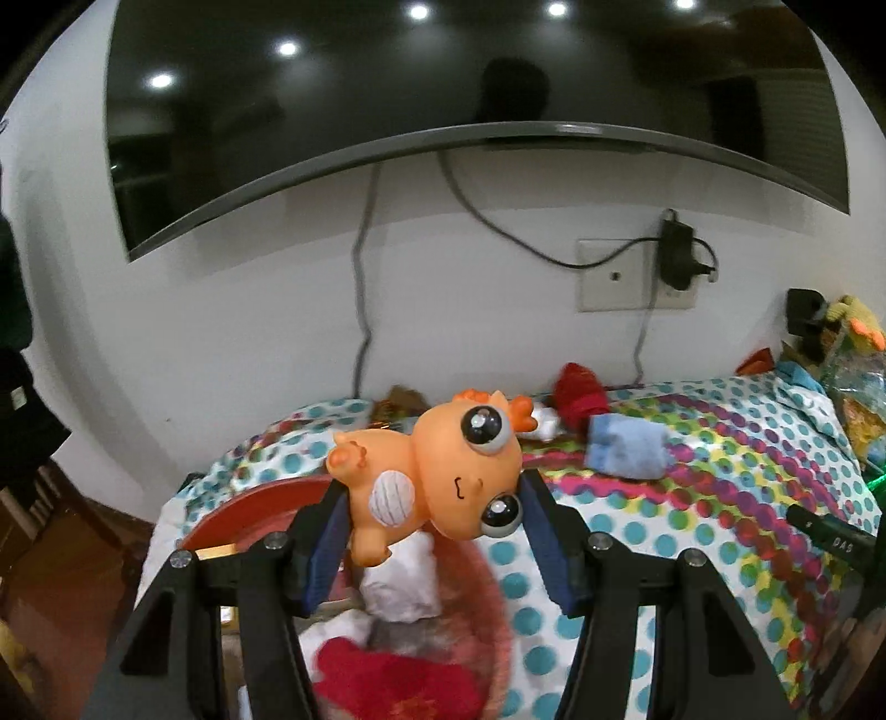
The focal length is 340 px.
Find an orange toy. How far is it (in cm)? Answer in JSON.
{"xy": [453, 473], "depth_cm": 10.0}
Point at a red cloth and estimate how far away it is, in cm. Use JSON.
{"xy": [580, 396], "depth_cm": 34.5}
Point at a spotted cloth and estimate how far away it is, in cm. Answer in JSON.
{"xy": [699, 506], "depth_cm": 24.4}
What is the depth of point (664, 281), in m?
0.307
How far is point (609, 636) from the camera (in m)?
0.041
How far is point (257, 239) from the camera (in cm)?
34.2
